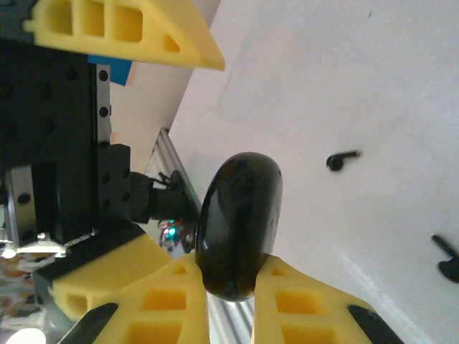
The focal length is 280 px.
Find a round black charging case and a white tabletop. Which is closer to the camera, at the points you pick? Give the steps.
Round black charging case: pixel (240, 215), depth ≈ 7.3 cm
White tabletop: pixel (323, 72), depth ≈ 32.1 cm
Compare the depths: 7.3 < 32.1
Closer to the camera: round black charging case
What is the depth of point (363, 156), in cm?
25.9
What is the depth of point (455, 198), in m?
0.194
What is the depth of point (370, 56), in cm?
27.3
